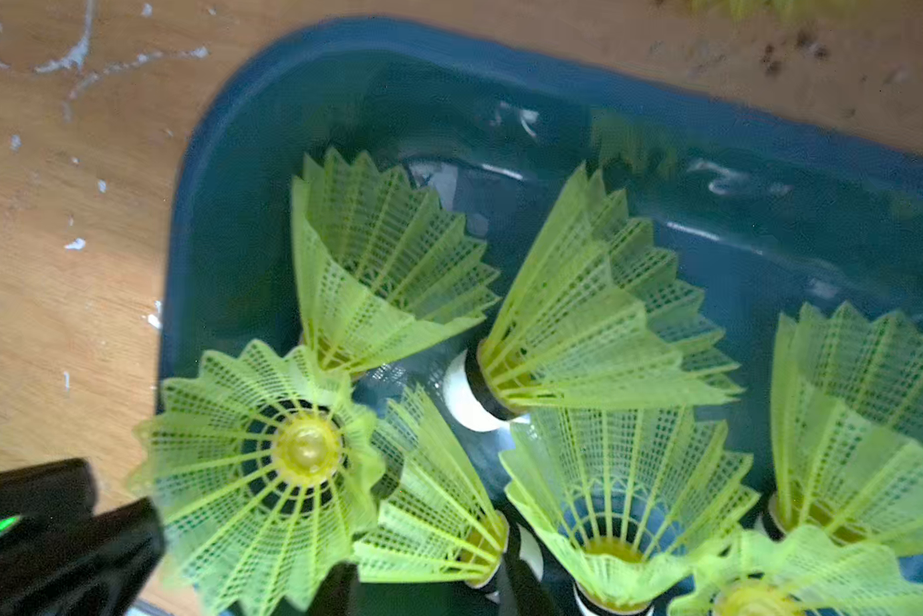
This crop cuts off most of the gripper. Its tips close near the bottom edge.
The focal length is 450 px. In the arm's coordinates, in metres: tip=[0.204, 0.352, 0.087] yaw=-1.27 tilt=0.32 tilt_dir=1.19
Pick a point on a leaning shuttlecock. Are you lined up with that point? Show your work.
Leaning shuttlecock: pixel (427, 489)
Where the gripper would land: (456, 453)
Error right in the picture ≈ -0.008 m
Error up in the picture ≈ -0.009 m
Picture right, in the arm's axes = (cos(yaw), sin(yaw)) = (cos(-1.27), sin(-1.27)) = (0.296, -0.955)
Picture up, in the arm's axes = (-sin(yaw), cos(yaw)) = (0.955, 0.296)
Move = error right × picture right + error up × picture up = -0.008 × (0.296, -0.955) + (-0.009) × (0.955, 0.296) = (-0.011, 0.005) m
Target = tip + move = (0.204, 0.352) + (-0.011, 0.005) = (0.193, 0.357) m
Distance to move = √((-0.011)² + 0.005²) = 0.012 m
Lined up (within 0.02 m)? 0.012 < 0.02, so yes
